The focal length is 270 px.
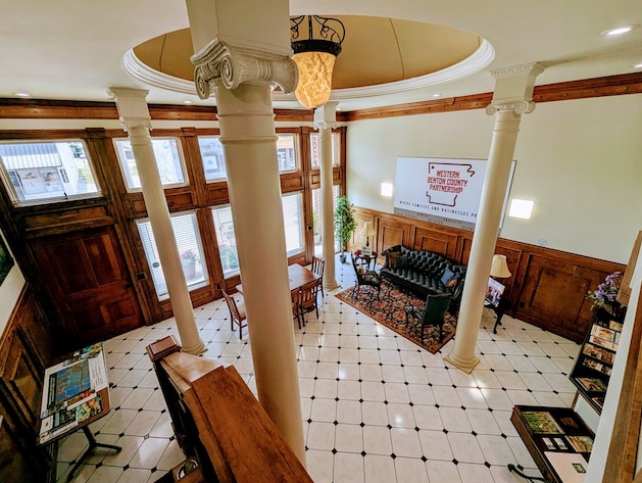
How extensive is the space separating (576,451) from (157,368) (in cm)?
360

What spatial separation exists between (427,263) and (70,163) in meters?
6.54

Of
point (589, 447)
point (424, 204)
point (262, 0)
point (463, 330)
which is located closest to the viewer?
point (262, 0)

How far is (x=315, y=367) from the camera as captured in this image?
163 inches

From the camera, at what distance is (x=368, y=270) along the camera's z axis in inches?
271

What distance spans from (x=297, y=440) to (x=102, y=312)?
14.6ft

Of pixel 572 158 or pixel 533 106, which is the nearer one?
pixel 533 106

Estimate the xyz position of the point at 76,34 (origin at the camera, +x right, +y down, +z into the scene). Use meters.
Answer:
(-1.50, -1.27, 1.65)

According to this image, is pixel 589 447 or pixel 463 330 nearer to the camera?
pixel 589 447

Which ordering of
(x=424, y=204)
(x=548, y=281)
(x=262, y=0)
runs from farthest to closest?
(x=424, y=204) → (x=548, y=281) → (x=262, y=0)

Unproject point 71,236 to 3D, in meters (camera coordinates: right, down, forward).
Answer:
(-3.84, -0.08, 4.15)

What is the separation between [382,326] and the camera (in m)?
4.97

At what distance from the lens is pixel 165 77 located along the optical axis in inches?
115

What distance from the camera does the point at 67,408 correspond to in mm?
2626

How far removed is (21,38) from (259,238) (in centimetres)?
195

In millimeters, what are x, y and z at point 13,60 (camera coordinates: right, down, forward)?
(-2282, -1341, 1996)

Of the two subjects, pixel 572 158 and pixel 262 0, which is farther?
pixel 572 158

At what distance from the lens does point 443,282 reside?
17.7ft

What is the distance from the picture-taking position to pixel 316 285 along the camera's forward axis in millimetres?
5057

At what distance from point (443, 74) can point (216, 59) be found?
317 centimetres

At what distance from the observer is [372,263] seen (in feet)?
24.4

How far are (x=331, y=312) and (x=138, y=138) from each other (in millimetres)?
4192

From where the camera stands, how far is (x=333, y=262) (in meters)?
6.10
